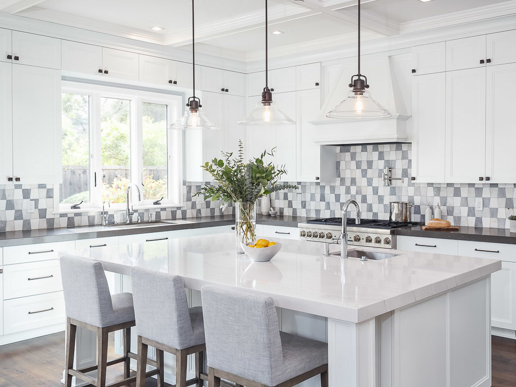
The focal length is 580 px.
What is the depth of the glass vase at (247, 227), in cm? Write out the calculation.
Opposite edges: (242, 202), (244, 253)
Actual size ≈ 31.9 cm
Size in pixels = √((244 − 242)² + (253 − 202)²) = 51 px
Depth = focal length × actual size ÷ size in pixels = 580 × 31.9 ÷ 51 = 362.8 cm
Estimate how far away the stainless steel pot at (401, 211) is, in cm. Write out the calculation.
Opposite edges: (389, 211), (412, 211)
Actual size ≈ 22.9 cm
Size in pixels = 412 − 389 = 23 px
Depth = focal length × actual size ÷ size in pixels = 580 × 22.9 ÷ 23 = 577.5 cm
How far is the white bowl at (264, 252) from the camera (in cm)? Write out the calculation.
Opposite edges: (243, 250), (281, 246)
Actual size ≈ 22.4 cm
Size in pixels = √((281 − 243)² + (250 − 246)²) = 38 px
Depth = focal length × actual size ÷ size in pixels = 580 × 22.4 ÷ 38 = 341.9 cm
